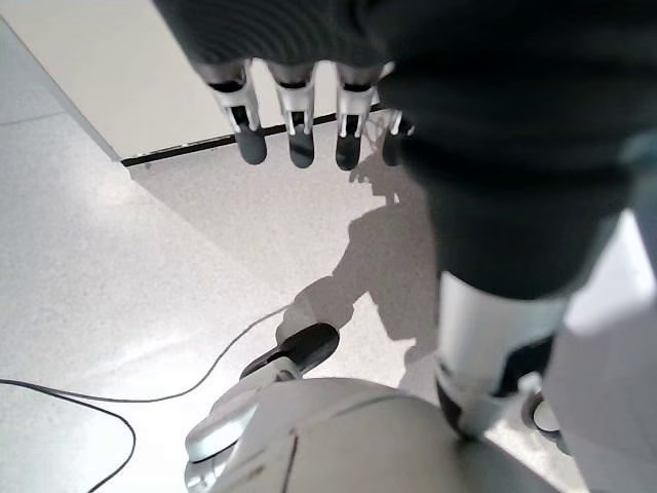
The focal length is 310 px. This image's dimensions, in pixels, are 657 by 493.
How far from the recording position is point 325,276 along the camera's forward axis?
647 mm

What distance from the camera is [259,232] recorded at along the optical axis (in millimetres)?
661

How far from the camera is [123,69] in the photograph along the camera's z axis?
46.6 cm

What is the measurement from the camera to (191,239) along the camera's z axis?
645mm

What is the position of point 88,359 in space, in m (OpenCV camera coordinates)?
(-0.417, 0.155, 0.565)

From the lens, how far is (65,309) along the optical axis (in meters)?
0.584

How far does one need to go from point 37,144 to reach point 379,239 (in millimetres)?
745

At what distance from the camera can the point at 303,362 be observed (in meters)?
0.567

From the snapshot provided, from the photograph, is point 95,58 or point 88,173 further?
point 88,173

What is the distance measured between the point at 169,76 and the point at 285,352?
490 mm

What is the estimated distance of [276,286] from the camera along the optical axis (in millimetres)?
637

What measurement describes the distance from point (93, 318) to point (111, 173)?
1.000 feet

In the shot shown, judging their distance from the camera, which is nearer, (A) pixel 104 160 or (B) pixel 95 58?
(B) pixel 95 58

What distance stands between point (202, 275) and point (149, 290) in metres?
0.099

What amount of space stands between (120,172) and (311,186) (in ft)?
1.314

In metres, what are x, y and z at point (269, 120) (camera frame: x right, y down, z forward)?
(-0.118, -0.326, 0.682)

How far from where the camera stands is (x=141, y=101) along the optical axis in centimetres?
52.9

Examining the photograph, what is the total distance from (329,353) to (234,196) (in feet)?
1.261

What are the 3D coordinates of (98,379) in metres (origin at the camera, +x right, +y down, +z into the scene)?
(-0.396, 0.188, 0.558)

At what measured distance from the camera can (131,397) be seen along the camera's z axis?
21.89 inches

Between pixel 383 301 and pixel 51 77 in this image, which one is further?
pixel 383 301
